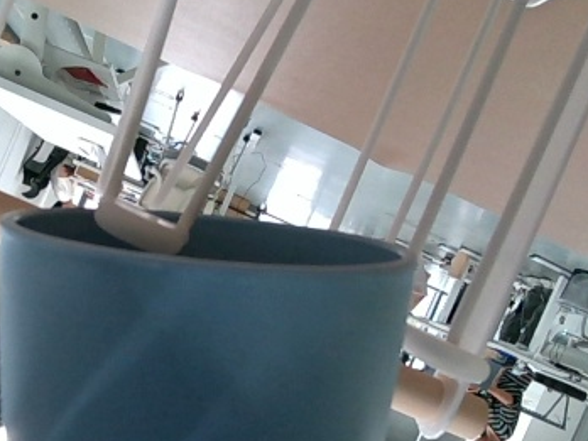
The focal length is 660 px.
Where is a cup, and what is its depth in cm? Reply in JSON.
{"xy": [198, 396], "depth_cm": 10.5}
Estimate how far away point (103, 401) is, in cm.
10.7
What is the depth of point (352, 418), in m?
0.12
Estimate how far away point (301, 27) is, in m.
0.41
